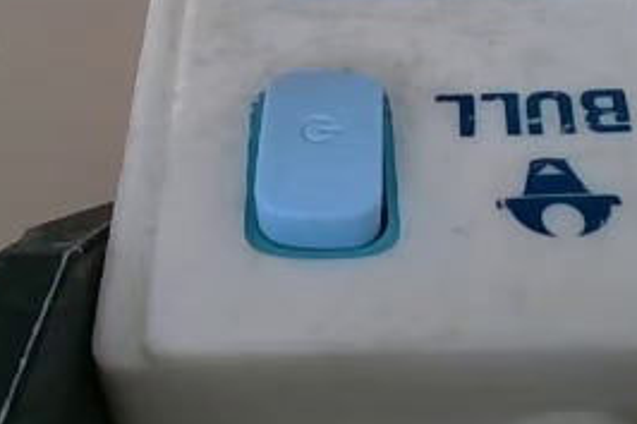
### If the power strip were slid sideways to the farther side edge of the photo, which edge would it reach, left or right?
A) left
B) right
A) left

### Would making a life-size cutout of the power strip as large as the blue switch really is require scaling it up?
A) yes
B) no
B) no

### Could the gripper sweep through the whole right half of the photo and hit the power strip?
A) yes
B) no
A) yes

